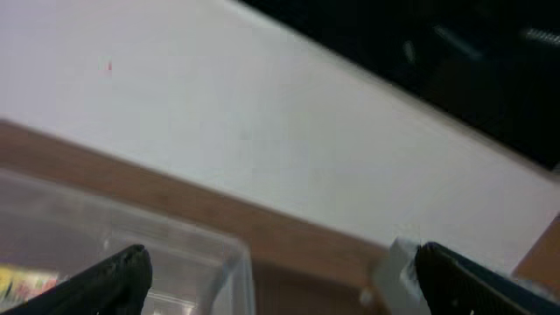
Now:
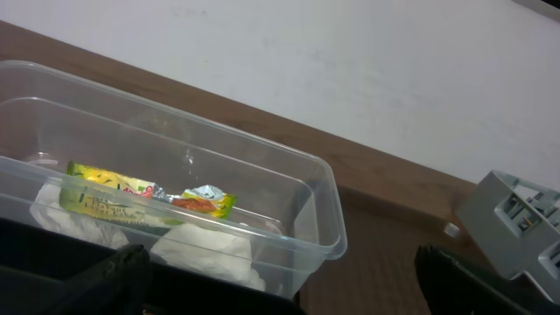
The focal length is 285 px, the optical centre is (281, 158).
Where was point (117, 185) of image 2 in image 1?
[9, 285]
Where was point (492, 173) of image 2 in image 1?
[396, 241]
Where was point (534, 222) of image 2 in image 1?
hidden
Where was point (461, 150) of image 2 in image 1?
[374, 219]
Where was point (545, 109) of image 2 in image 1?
[432, 184]
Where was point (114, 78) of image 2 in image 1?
[27, 149]
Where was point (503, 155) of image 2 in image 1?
[407, 222]
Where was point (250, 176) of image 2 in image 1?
[169, 260]
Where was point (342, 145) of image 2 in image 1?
[269, 217]
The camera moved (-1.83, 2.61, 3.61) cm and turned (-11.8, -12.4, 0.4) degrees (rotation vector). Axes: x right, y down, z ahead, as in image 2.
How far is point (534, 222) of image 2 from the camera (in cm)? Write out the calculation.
In image 1: hidden, so can't triangulate
Estimated depth ≈ 40.0 cm
